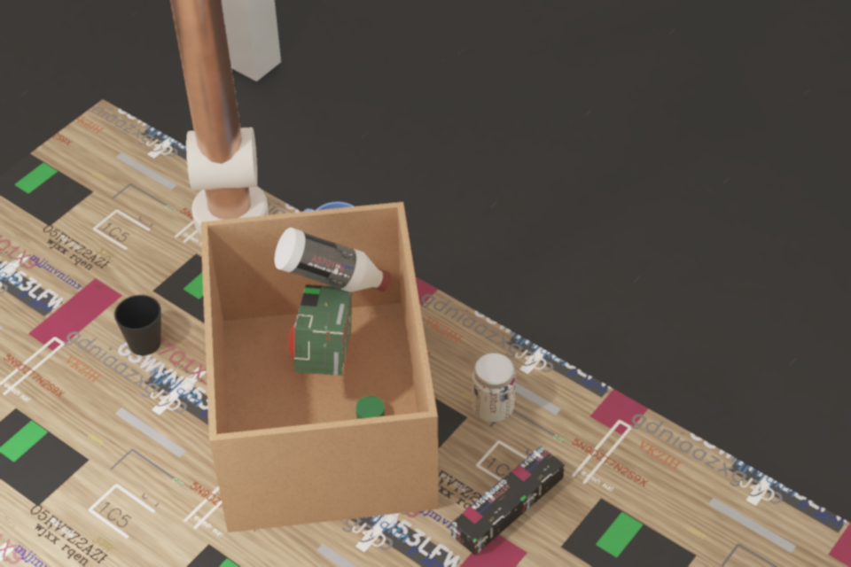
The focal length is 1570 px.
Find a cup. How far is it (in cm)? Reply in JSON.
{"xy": [140, 323], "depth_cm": 244.8}
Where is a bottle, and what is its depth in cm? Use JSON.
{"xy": [328, 262], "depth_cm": 224.5}
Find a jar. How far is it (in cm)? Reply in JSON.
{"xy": [493, 387], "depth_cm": 227.3}
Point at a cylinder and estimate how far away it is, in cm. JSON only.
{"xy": [370, 407], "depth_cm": 232.5}
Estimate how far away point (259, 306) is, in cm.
245.8
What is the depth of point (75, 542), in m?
2.21
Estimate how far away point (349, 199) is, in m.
3.70
